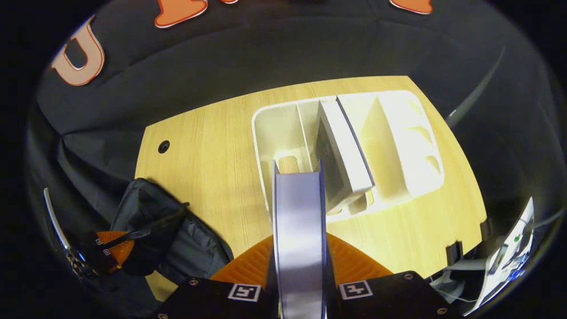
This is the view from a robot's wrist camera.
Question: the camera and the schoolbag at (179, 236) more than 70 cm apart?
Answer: no

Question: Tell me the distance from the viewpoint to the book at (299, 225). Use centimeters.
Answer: It's roughly 10.8 cm from the lens.

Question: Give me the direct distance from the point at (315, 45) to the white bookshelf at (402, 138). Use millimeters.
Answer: Roughly 347 mm in a straight line.

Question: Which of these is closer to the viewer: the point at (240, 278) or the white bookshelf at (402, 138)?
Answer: Should be the point at (240, 278).

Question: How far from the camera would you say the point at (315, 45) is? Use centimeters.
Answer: Roughly 39.9 cm.

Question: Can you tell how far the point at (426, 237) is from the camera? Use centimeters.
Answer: That's 32.7 cm.

